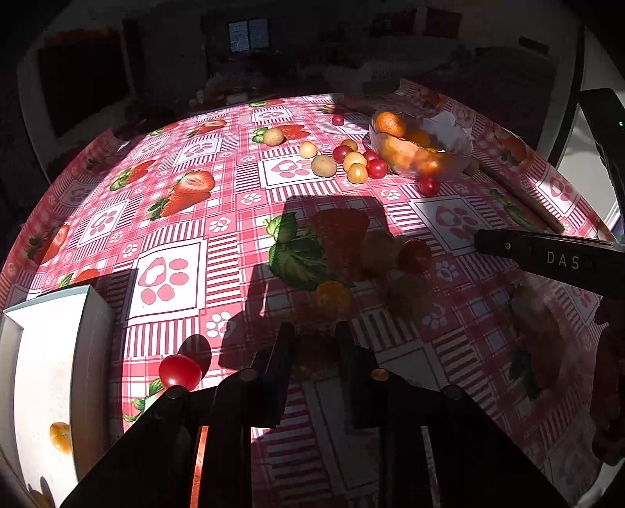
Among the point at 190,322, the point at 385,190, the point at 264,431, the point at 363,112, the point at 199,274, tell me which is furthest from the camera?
the point at 363,112

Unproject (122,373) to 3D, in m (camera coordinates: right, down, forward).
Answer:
(-0.124, 0.068, 0.107)

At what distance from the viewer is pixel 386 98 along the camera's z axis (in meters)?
0.48

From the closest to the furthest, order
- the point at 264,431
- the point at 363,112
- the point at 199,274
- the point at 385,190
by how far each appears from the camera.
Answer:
the point at 264,431
the point at 199,274
the point at 385,190
the point at 363,112

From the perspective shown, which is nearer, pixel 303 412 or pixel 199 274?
pixel 303 412

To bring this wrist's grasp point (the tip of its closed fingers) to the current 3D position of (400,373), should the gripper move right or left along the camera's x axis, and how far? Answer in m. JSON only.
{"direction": "right", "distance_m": 0.046}

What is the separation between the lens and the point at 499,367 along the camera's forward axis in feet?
0.35

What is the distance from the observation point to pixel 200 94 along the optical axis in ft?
4.32

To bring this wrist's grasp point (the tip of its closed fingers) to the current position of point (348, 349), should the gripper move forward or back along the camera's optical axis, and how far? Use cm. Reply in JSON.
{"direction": "back", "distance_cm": 3.4}

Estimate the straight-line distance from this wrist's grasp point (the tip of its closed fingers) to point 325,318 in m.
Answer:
0.01

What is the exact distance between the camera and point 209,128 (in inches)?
14.27

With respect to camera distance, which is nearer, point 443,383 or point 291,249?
point 443,383

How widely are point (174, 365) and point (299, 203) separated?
0.514 feet

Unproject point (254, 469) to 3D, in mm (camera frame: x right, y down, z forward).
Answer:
(-29, 97, 83)

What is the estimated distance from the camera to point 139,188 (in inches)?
9.71

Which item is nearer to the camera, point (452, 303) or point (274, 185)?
point (452, 303)

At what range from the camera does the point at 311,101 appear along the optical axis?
44.8cm

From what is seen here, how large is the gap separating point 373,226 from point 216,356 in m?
0.14

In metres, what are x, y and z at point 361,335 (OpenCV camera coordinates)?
(0.026, 0.038, 0.129)

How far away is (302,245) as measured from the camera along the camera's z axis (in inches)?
6.76

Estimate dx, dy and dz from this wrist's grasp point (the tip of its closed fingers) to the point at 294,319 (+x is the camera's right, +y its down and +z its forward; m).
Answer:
(-0.011, -0.005, 0.005)

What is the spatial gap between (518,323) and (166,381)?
0.729 feet

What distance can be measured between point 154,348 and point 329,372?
108 mm

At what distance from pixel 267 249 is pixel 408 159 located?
15.3 centimetres

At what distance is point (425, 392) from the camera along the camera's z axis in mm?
70

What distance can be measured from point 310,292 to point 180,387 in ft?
0.31

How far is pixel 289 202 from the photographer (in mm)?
203
